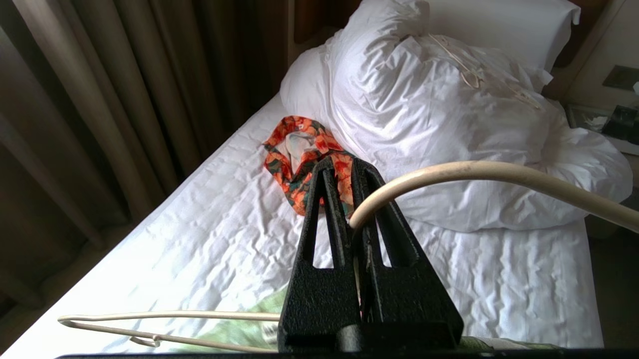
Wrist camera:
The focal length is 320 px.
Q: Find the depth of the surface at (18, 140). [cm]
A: 125.1
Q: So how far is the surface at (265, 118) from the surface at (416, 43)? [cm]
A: 62.6
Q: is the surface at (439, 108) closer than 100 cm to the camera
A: yes
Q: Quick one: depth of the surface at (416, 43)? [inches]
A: 35.3
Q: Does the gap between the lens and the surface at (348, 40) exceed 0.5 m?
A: yes
